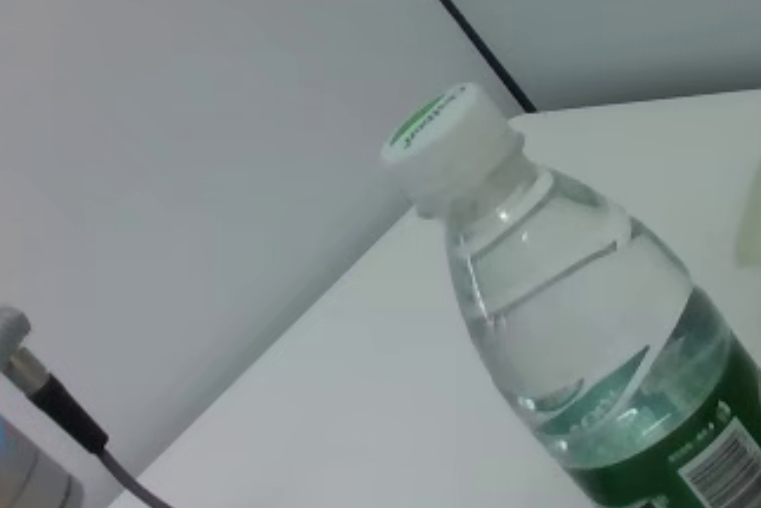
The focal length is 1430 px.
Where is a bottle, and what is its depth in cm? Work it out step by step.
Position in the image: (608, 353)
Opposite edges: (541, 440), (709, 302)
Size in the image = √((709 − 541)² + (440 − 302)²) = 217 px
Actual size ≈ 5.7 cm
Depth = focal length × actual size ÷ size in the image = 1430 × 5.7 ÷ 217 = 37.6 cm
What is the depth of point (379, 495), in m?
0.63
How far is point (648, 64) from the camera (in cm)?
82.0
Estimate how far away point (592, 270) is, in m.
0.36
